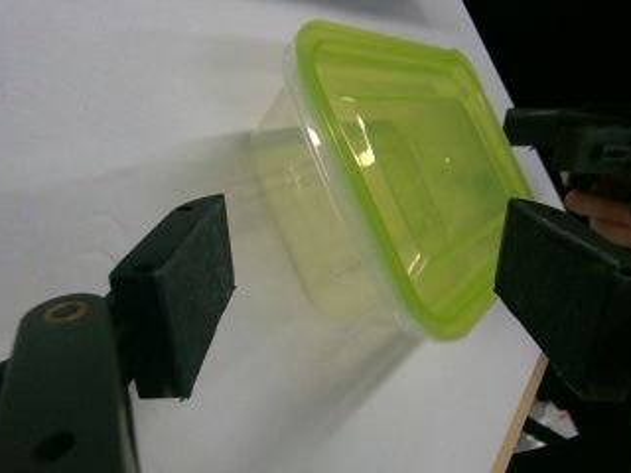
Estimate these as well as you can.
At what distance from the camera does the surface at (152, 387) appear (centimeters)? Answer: 7.7 cm
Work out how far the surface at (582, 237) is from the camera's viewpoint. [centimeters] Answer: 7.8 cm
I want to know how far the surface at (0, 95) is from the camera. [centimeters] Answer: 11.4 cm
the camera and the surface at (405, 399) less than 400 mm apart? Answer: yes
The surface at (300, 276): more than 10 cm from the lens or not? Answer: yes
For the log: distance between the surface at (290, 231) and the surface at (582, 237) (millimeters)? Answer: 106 mm
